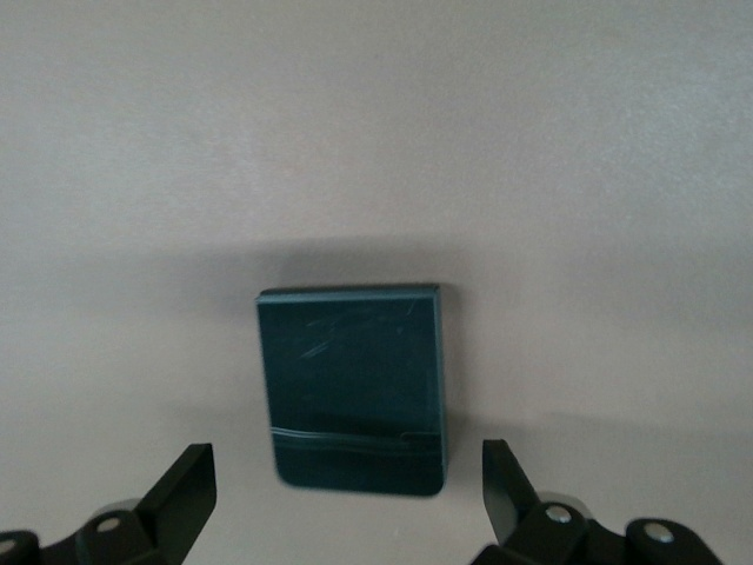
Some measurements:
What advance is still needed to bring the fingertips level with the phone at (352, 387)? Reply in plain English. The axial distance from the jaws to the phone at (352, 387) is 8 millimeters.
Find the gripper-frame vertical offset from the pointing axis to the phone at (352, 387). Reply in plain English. The up/down move of the end effector in its own frame that lines it up with the phone at (352, 387) is 21 millimeters up.
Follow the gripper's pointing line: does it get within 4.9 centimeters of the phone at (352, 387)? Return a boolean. true
